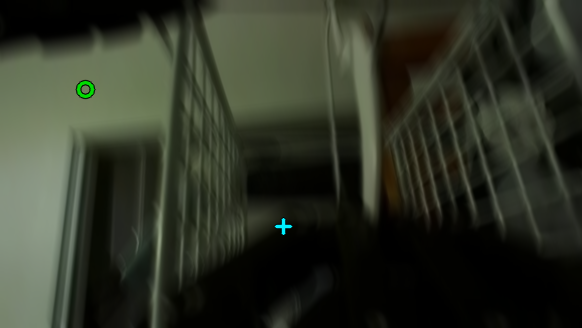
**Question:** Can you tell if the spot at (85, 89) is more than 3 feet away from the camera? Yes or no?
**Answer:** yes

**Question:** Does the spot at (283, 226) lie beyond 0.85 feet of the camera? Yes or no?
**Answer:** no

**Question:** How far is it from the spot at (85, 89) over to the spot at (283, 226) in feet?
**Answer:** That's roughly 6 feet.

